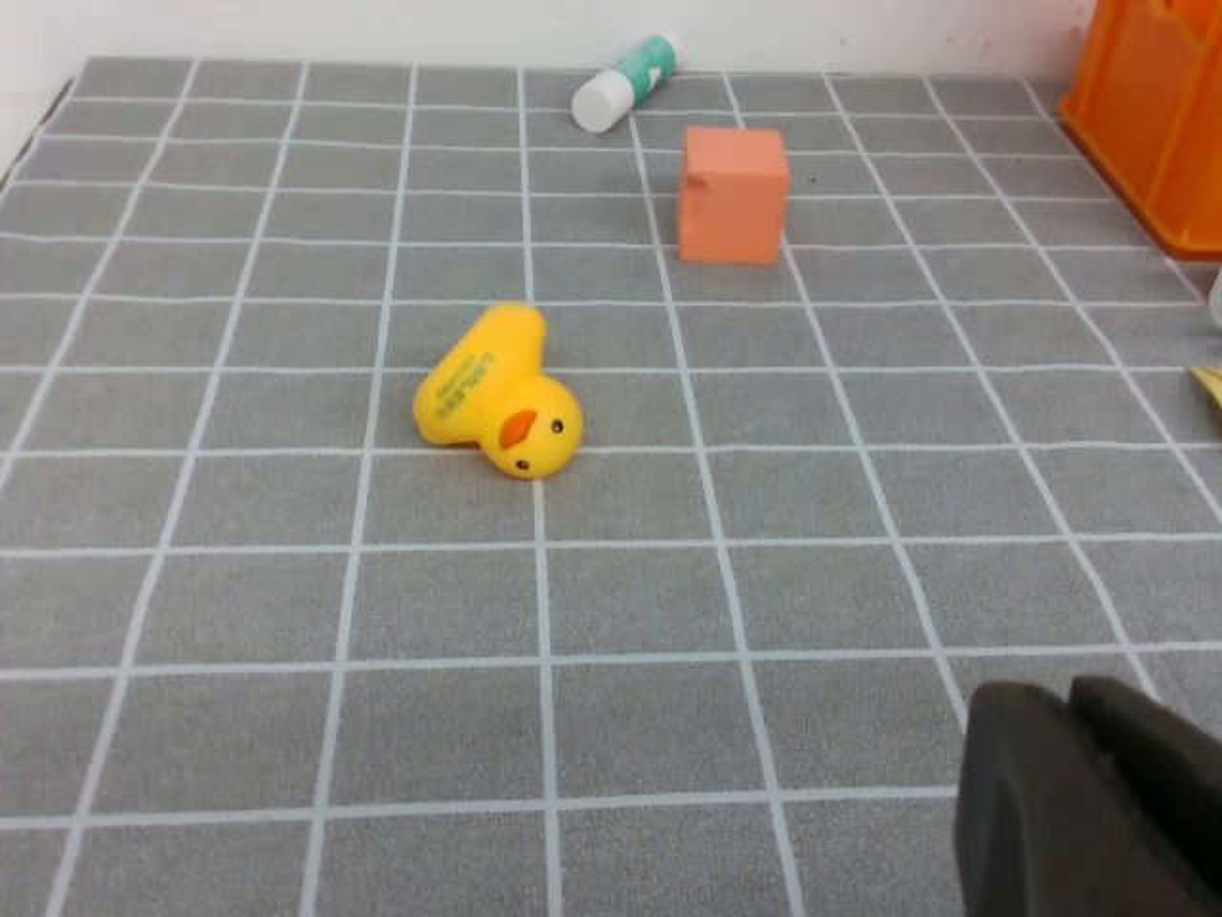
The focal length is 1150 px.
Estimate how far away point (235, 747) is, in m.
0.260
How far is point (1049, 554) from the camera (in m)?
0.319
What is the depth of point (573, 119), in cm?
52.2
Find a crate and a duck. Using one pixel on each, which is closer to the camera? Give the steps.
Crate: at (1142, 104), depth ≈ 46.7 cm
Duck: at (489, 396), depth ≈ 31.2 cm
Compare the depths: 31.2 < 46.7
Answer: duck
